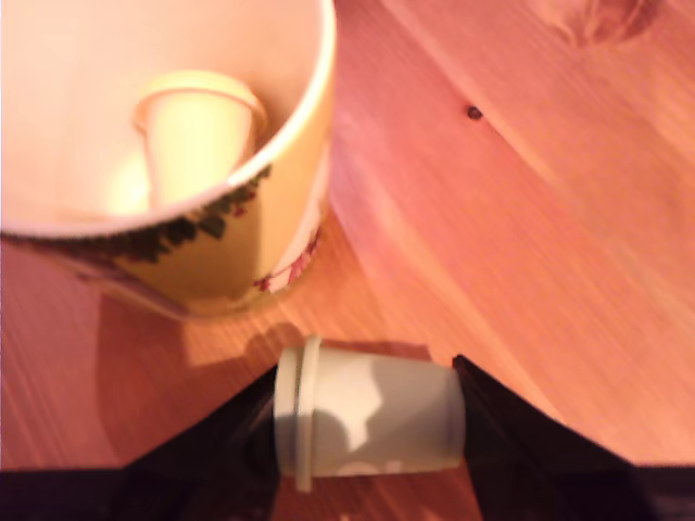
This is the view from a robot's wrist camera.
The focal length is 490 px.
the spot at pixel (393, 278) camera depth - 0.154 m.
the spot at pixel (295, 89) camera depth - 0.122 m.
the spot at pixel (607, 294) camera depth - 0.151 m.
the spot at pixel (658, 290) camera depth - 0.152 m.
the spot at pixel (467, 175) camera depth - 0.166 m.
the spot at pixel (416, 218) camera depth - 0.161 m.
